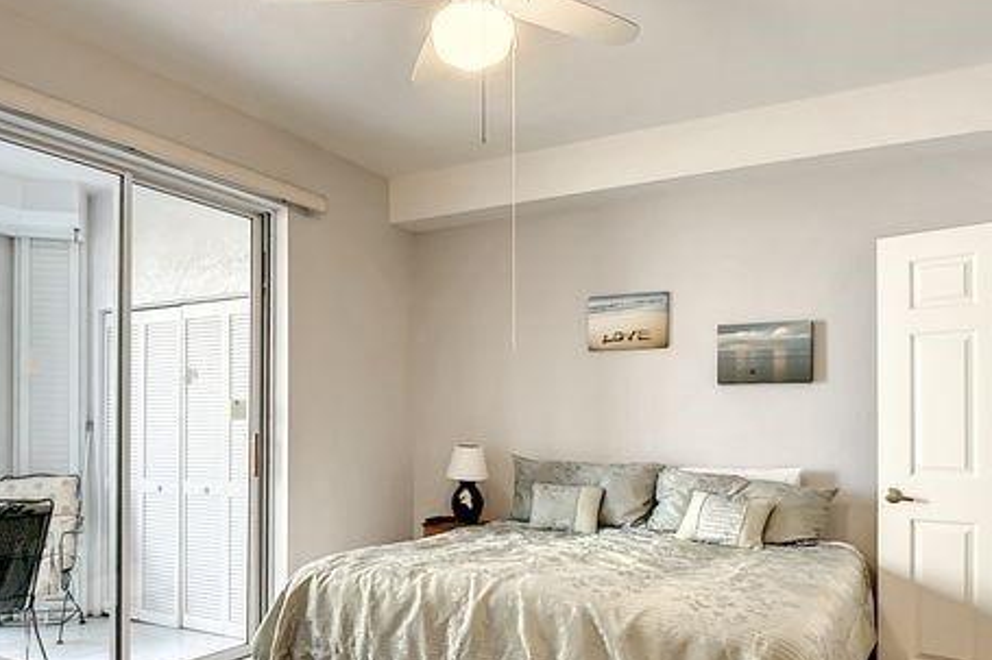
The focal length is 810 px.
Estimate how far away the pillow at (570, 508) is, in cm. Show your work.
Edges: (530, 508), (600, 508)
Physical size ≈ 34.6 cm
Size in pixels = 600 − 530 = 70 px
Depth = focal length × physical size ÷ size in pixels = 810 × 34.6 ÷ 70 = 400.4 cm
